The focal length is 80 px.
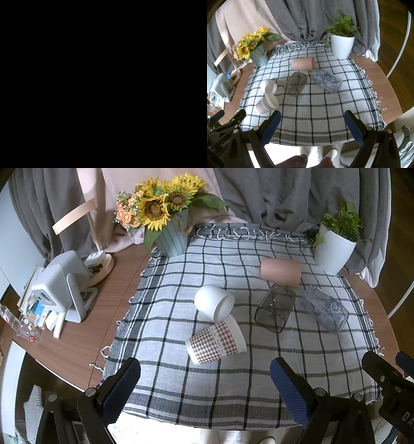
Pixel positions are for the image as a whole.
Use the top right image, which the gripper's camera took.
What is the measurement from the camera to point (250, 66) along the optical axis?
0.591m

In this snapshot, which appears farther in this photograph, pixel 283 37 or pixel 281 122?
pixel 283 37

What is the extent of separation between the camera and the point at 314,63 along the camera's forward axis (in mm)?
463

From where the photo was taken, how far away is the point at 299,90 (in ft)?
1.179

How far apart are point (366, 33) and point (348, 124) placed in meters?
0.505

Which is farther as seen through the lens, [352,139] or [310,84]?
[310,84]

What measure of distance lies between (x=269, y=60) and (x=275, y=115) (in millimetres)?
591

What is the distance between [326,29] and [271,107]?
1.860 feet

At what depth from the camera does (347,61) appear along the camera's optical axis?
0.444 meters

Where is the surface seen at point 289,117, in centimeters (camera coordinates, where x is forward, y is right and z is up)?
(28.8, -8.1, -12.9)

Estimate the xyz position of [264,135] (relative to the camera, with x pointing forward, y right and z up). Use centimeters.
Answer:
(6.1, -4.6, -5.1)

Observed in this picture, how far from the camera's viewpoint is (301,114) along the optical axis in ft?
0.958

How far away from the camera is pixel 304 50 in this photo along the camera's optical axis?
0.564 m

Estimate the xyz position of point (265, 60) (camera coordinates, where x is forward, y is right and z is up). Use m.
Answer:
(0.526, -0.328, 0.179)

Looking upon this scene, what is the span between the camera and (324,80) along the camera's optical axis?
302 mm

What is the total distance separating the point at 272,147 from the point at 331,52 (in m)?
1.258

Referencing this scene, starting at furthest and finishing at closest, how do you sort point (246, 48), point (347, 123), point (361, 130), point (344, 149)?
1. point (344, 149)
2. point (246, 48)
3. point (347, 123)
4. point (361, 130)

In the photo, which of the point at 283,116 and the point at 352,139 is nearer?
the point at 352,139

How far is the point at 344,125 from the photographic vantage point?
0.244 m

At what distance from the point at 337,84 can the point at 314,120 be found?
0.499ft

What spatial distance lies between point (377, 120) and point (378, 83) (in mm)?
212

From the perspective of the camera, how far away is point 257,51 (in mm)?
419

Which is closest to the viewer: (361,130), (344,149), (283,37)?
(361,130)
